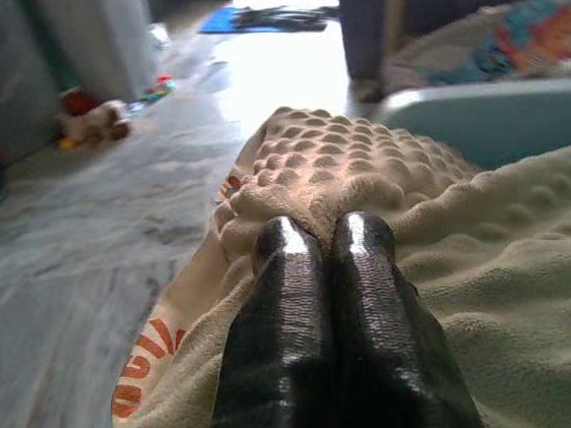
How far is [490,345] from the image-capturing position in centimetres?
8.4

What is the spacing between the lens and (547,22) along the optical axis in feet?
3.903

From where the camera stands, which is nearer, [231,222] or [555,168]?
[231,222]

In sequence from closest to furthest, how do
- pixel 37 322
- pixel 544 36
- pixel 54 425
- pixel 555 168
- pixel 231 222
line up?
pixel 231 222 < pixel 555 168 < pixel 54 425 < pixel 37 322 < pixel 544 36

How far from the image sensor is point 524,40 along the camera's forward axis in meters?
1.206

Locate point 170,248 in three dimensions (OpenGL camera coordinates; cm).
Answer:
(-29.9, -9.1, -109.0)

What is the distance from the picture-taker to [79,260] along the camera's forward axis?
1.089 meters

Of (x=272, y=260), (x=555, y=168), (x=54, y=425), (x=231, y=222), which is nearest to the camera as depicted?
(x=272, y=260)

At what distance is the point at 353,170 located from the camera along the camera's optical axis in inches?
5.66

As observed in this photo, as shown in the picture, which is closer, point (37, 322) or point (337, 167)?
point (337, 167)

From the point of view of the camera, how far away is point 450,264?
109 millimetres

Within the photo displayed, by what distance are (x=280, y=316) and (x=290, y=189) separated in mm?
67

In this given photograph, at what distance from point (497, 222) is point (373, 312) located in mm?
92

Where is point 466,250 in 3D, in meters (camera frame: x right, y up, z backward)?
(0.051, -0.010, -0.115)

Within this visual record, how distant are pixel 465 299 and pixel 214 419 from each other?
0.214ft

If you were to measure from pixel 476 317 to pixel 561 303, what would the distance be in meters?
0.022

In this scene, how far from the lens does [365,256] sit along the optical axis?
0.246ft

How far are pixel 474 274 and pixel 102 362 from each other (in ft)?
3.101

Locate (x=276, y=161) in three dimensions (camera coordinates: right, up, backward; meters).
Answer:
(-0.003, 0.020, -0.156)

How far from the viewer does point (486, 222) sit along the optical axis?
132 millimetres

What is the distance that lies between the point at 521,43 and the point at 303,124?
4.261ft

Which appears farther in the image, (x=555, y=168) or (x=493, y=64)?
(x=493, y=64)

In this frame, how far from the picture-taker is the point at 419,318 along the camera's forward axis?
0.063 metres
